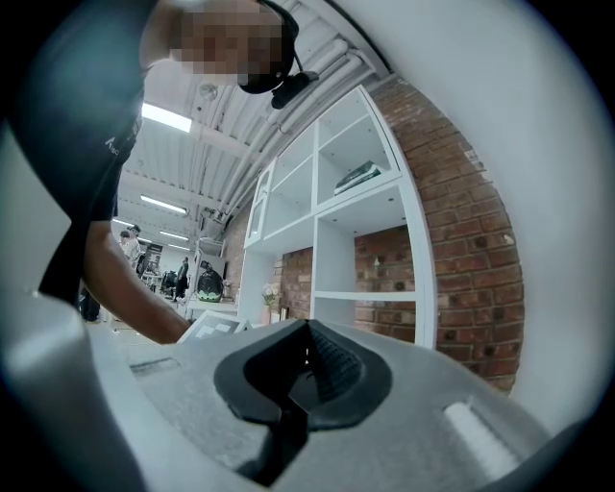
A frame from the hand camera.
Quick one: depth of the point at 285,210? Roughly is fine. Its depth is about 0.93 m.
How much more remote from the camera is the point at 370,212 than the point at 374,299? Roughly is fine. Approximately 0.14 m.
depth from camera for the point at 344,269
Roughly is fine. Its depth is about 0.52 m.
